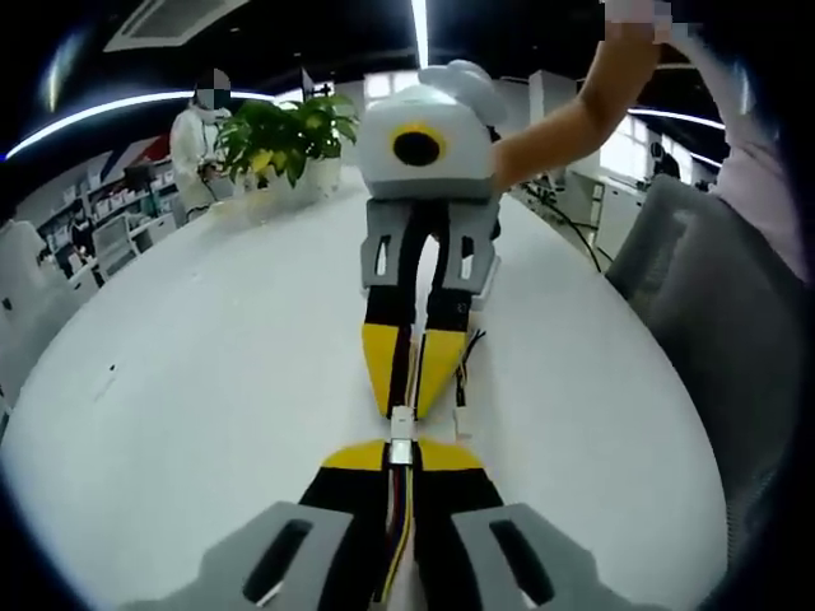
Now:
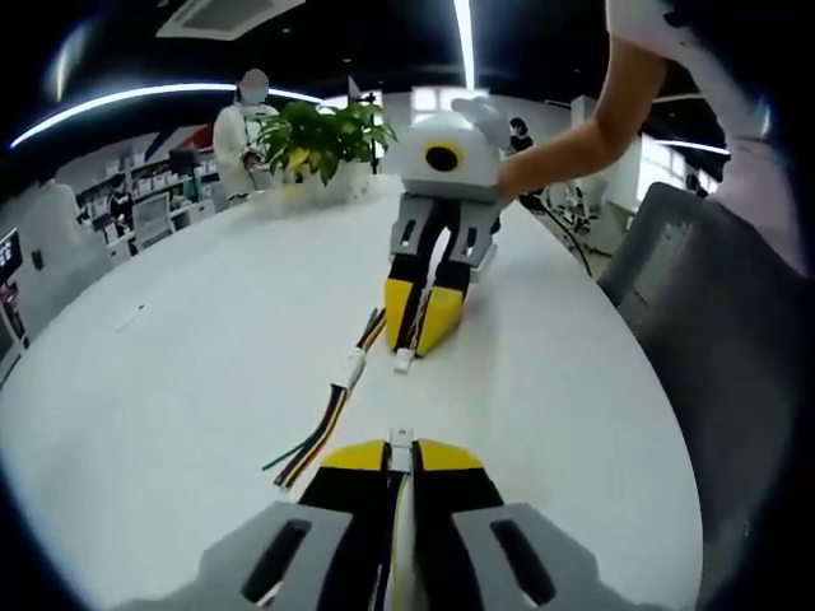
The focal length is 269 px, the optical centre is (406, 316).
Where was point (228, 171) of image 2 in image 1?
[186, 183]
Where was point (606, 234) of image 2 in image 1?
[575, 205]
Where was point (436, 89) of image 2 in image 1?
[389, 75]
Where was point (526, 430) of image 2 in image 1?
[593, 466]
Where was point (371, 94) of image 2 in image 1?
[325, 86]
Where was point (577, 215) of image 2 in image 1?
[543, 188]
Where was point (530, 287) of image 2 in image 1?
[549, 293]
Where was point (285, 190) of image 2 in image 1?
[249, 197]
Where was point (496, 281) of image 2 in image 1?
[514, 291]
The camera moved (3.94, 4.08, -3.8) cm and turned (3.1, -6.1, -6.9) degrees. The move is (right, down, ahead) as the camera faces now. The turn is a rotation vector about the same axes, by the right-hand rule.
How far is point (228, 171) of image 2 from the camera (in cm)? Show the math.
In image 1: (186, 183)
Lens distortion: too large to triangulate
Depth by eye ≈ 103.0 cm
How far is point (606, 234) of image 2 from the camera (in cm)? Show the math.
In image 1: (575, 205)
Lens distortion: too large to triangulate
Depth by eye ≈ 275.6 cm
